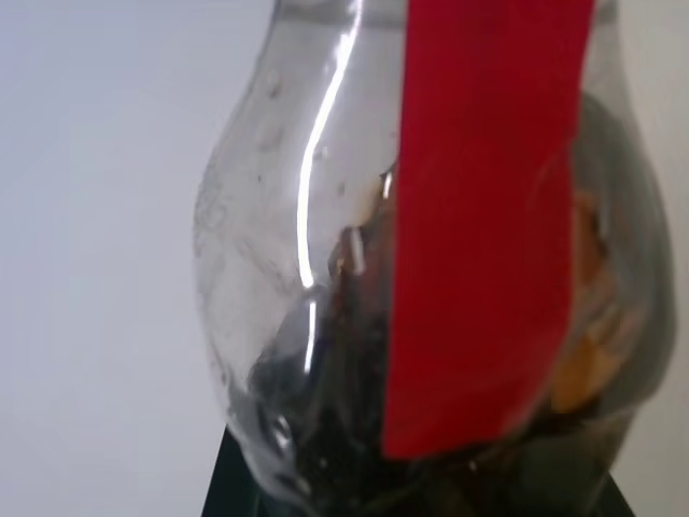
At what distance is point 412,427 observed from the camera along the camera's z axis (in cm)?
6.7

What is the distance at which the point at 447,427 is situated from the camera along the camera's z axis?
0.07 m

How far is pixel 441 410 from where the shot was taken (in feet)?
0.29
